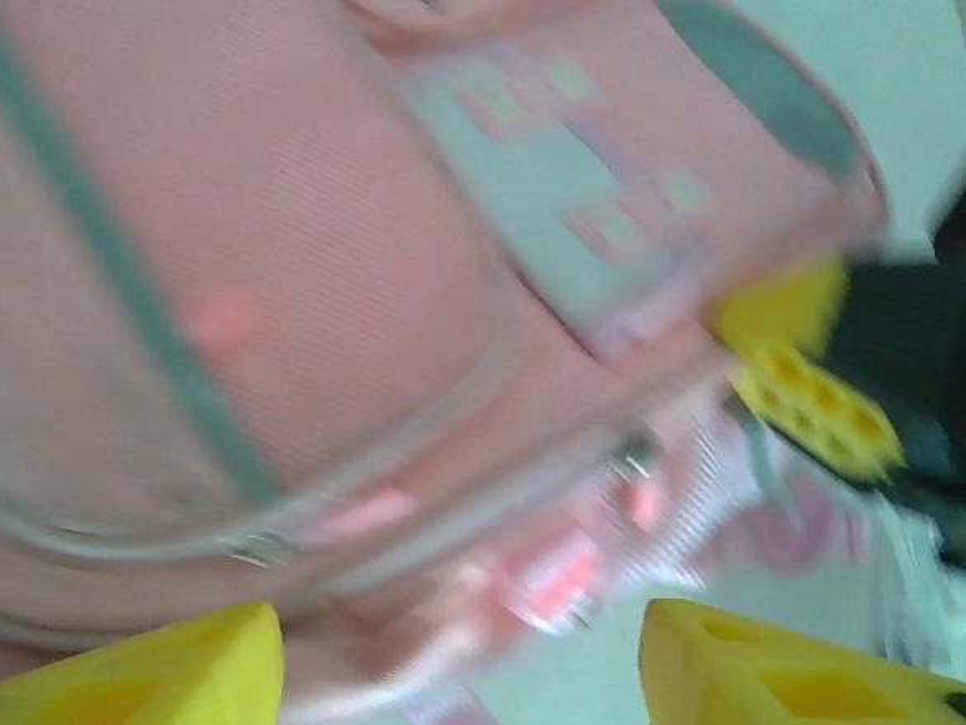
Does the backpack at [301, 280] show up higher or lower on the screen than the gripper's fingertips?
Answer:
Higher
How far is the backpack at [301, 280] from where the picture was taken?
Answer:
Approx. 17.4 centimeters
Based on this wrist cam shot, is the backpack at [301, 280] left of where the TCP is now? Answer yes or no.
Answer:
Yes
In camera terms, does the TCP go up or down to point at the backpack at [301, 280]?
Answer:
Up
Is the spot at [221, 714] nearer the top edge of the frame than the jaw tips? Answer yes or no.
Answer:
No
